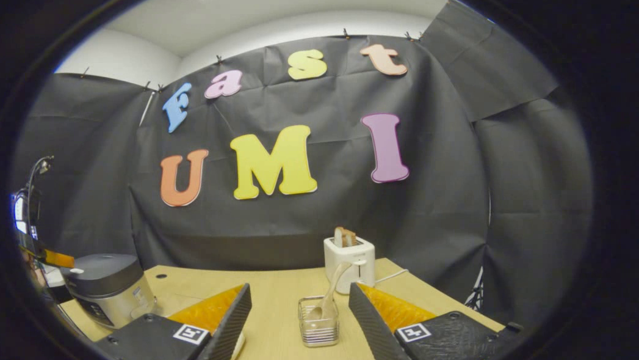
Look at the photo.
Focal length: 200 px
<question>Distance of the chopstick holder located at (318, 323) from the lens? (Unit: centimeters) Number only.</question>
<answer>25.9</answer>
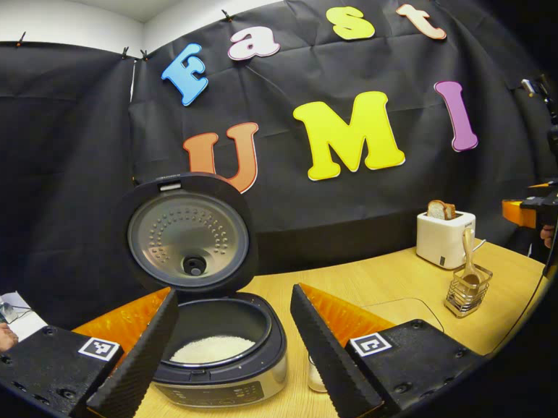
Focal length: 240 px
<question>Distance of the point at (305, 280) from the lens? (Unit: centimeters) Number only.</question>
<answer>67.4</answer>
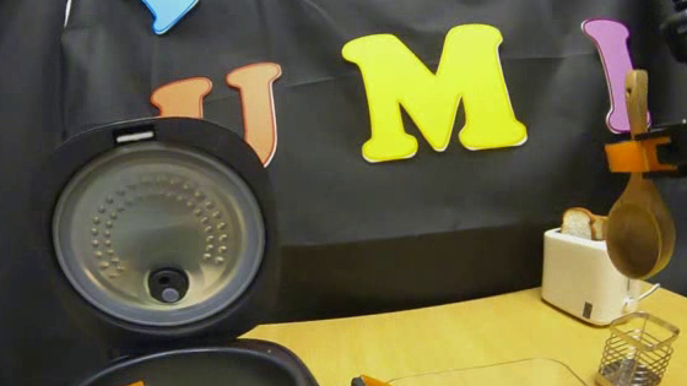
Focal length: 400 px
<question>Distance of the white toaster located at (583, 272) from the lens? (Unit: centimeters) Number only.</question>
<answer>52.8</answer>
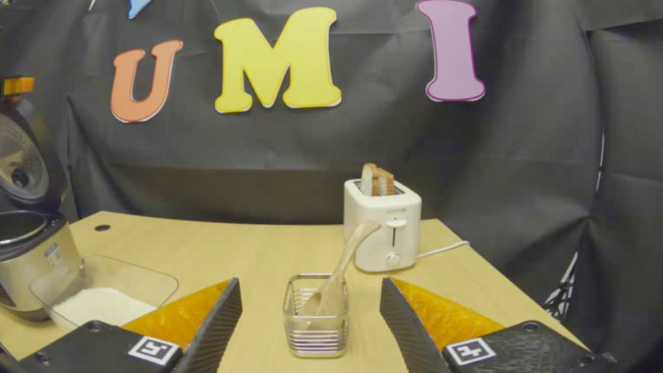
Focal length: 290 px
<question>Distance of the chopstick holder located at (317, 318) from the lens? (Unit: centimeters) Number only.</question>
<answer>27.7</answer>
